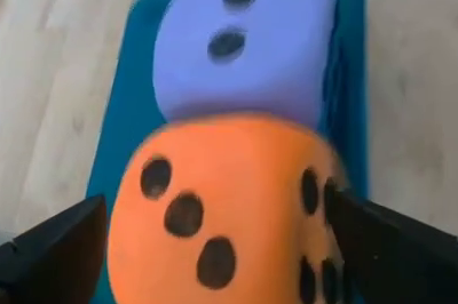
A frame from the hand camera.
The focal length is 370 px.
[request] As seen by the hand camera, should the hand move up or down to line up on the orange die seen at <231, 222>? Use a full sentence.
[reply] To point right at the orange die seen at <231, 222>, the image-frame shift for the gripper is down.
[request] Check the distance from my fingertips to the purple die seen at <239, 40>. In millimeters, please. Use a full sentence.
[reply] From the end effector fingertips to the purple die seen at <239, 40> it is 77 mm.
[request] what sideways move puts the gripper in line with the orange die seen at <231, 222> in millimeters? Use a full sentence.
[reply] I need to move sideways to line up with the orange die seen at <231, 222>, and the move is 6 mm right.
[request] If we only count the gripper's forward direction, how far is the orange die seen at <231, 222> from the fingertips in millimeters? Use a full sentence.
[reply] The remaining forward travel before the fingers are even with the orange die seen at <231, 222> is 9 mm.
